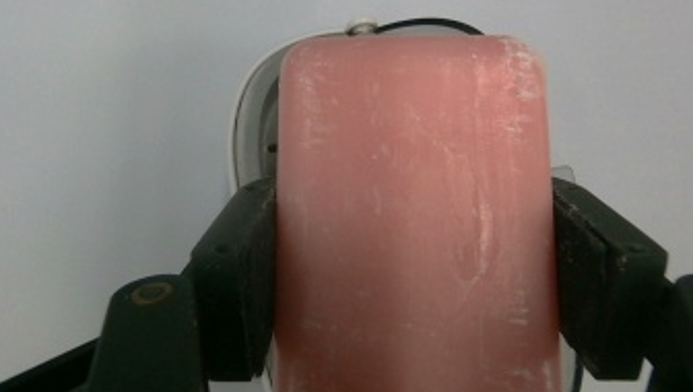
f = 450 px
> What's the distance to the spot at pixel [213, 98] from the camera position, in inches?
7.0
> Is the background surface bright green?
No, it's pale grey-white.
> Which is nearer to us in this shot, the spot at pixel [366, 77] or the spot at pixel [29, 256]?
spot at pixel [366, 77]
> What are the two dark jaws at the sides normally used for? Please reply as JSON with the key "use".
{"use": "gripping and holding objects"}
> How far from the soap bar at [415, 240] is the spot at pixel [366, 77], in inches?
1.1
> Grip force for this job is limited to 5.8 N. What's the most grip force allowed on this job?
5.8 N
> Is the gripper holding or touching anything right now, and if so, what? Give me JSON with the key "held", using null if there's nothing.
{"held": "a pink rounded rectangular bar that looks like soap"}
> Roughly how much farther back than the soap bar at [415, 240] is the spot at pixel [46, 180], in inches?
4.1
